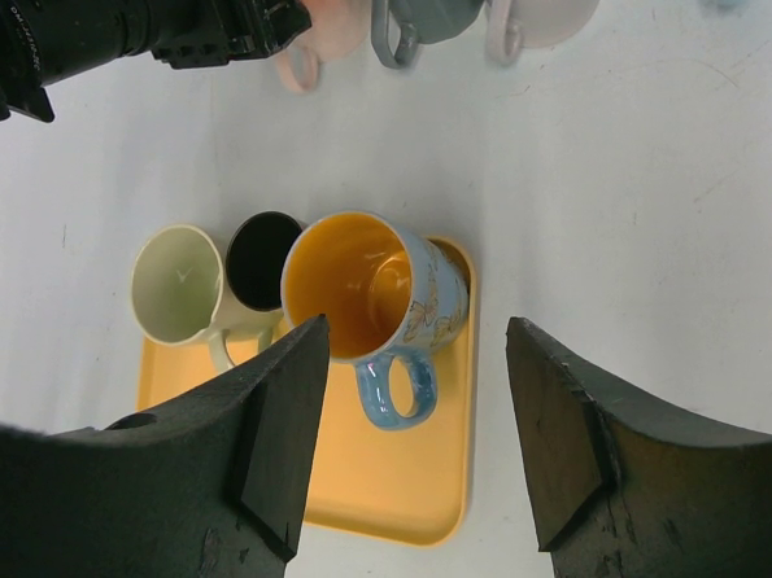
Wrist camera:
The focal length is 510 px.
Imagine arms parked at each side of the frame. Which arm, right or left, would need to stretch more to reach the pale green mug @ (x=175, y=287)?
Right.
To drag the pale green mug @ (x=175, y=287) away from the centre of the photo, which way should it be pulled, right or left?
Left.
